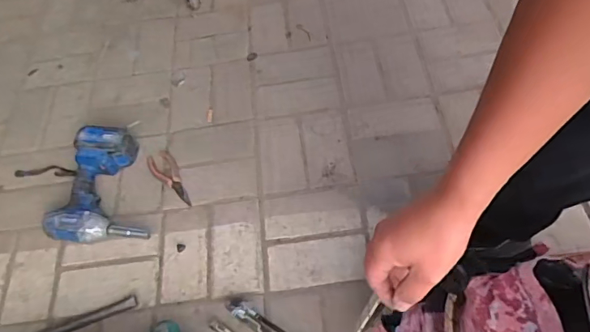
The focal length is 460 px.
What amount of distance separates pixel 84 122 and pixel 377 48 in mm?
695

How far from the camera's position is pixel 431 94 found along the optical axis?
100.2cm

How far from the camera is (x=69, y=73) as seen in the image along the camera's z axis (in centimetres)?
114.3

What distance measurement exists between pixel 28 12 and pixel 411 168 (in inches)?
43.99

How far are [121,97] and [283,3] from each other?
1.551 ft

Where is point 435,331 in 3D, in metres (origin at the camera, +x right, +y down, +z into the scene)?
(0.186, 0.219, 0.609)

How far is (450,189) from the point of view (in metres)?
0.38

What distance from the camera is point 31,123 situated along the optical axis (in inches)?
41.99

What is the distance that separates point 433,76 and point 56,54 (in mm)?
931

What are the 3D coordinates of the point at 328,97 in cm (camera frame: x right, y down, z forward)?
(7.5, -15.3, 103.3)

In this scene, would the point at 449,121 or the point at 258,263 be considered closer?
the point at 258,263

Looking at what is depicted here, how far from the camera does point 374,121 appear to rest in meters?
0.98

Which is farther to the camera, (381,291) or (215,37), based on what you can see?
(215,37)

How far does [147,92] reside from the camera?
1.09 m

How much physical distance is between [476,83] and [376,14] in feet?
1.02

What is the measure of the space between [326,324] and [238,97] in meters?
0.54

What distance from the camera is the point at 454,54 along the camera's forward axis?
1051 mm

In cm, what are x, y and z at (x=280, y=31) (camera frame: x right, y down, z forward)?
(-3.7, -33.3, 113.8)

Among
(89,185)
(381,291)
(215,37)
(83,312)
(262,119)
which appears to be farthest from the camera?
(215,37)

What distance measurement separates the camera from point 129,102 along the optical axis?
3.501 ft

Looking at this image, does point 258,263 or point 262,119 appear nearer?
point 258,263

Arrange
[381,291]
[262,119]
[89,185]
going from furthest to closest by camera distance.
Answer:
[262,119]
[89,185]
[381,291]

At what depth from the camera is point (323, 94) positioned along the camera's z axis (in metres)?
1.04
